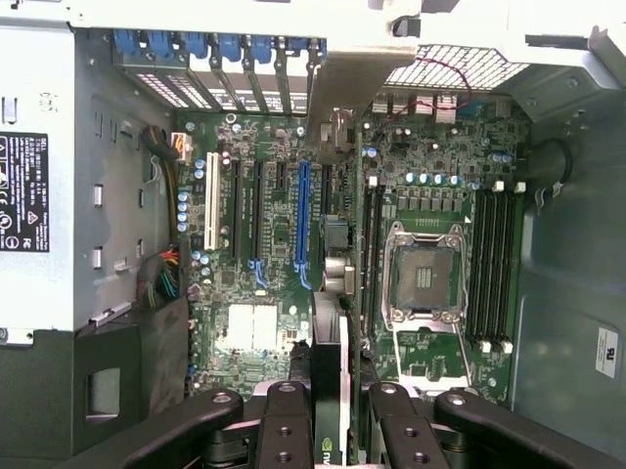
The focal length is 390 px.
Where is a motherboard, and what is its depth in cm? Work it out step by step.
Location: (279, 227)
Opposite edges: (190, 245), (517, 254)
Size in pixels = √((517 - 190)² + (254 - 245)²) = 327 px
True size ≈ 30.6 cm
Distance from the camera = focal length × true size / size in pixels = 390 × 30.6 / 327 = 36.5 cm
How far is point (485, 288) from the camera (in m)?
0.361
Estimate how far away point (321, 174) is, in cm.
35.3
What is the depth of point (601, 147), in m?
0.265
